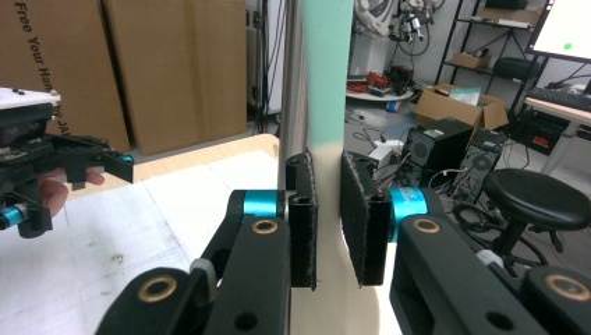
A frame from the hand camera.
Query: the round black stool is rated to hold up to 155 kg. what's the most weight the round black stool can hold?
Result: it's rated to hold up to 155 kg.
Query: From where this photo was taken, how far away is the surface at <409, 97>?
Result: 3.11m
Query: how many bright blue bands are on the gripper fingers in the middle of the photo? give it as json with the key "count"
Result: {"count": 2}
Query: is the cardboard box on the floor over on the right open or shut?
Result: open, with its flaps up
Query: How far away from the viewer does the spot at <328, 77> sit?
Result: 0.09m
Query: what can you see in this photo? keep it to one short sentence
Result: there's a black gripper, a pale green and beige upright thing, a white table, cardboard boxes, a round stool, shelves, cables and part of a screen.
